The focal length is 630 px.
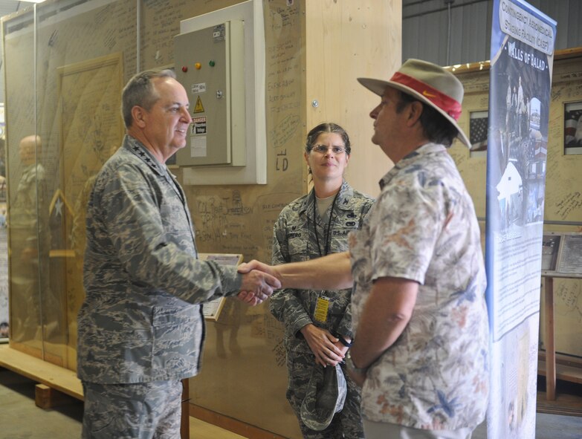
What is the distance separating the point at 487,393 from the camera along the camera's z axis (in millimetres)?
1740

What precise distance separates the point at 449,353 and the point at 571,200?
166 inches

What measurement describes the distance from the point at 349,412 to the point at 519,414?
3.18 feet

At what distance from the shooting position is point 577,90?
5.20 meters

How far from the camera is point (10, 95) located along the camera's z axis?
5914 millimetres

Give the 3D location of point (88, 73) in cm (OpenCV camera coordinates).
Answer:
(-162, -117, 502)

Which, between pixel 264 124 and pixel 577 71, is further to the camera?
pixel 577 71

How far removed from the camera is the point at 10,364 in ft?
17.4

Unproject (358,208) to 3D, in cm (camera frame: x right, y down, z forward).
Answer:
(32, -5, 293)

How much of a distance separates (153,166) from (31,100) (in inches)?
156

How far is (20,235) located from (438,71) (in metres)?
4.95

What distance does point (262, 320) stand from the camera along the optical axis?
373cm

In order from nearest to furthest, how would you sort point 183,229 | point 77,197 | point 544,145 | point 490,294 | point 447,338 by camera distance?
1. point 447,338
2. point 183,229
3. point 490,294
4. point 544,145
5. point 77,197

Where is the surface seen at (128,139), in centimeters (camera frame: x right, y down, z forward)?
(-58, -29, 226)

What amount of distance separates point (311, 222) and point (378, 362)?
4.42 ft

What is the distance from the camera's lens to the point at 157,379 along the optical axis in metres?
2.11

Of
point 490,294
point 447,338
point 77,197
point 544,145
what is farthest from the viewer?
point 77,197

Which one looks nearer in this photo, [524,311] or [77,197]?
[524,311]

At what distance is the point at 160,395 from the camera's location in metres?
2.14

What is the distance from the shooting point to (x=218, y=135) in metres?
3.76

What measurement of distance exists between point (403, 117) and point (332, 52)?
1.86 m

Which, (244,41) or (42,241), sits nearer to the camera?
(244,41)

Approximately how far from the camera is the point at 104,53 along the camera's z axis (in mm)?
4898
